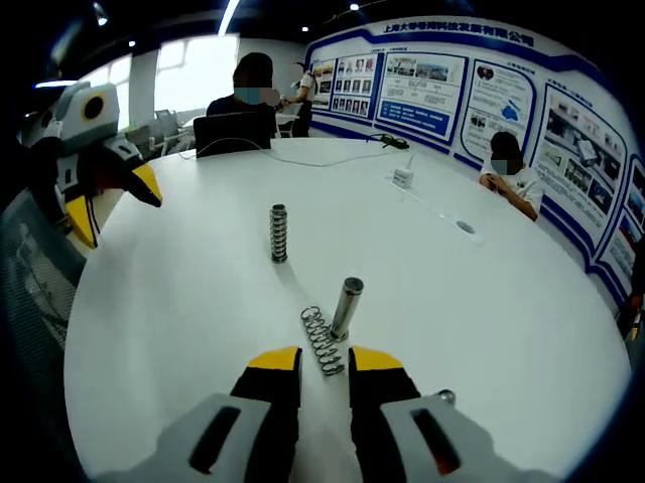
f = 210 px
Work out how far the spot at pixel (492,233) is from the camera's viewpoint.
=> It's about 33.1 cm away.
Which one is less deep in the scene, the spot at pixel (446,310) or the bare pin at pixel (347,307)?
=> The bare pin at pixel (347,307) is nearer the lens.
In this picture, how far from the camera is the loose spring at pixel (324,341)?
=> 14.1 cm, roughly.
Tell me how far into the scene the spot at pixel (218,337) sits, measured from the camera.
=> Approximately 13.1 cm.
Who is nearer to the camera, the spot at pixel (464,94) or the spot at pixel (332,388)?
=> The spot at pixel (332,388).
